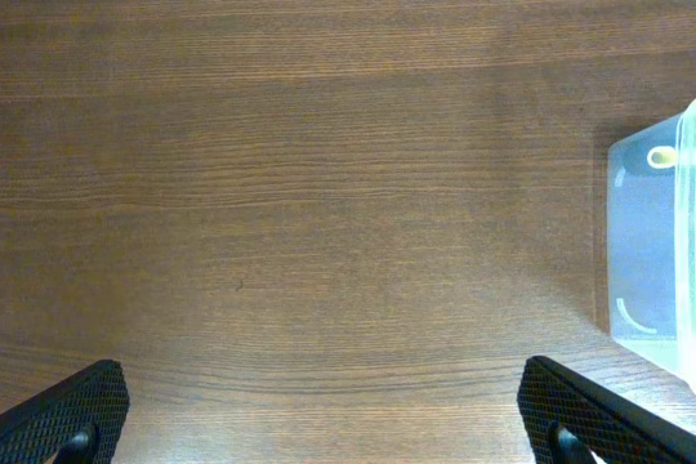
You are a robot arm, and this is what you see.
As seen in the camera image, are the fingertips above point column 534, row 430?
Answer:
yes
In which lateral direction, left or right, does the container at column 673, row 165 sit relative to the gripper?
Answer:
right
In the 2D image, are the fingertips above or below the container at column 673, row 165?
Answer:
below
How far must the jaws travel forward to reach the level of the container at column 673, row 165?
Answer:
about 170 millimetres
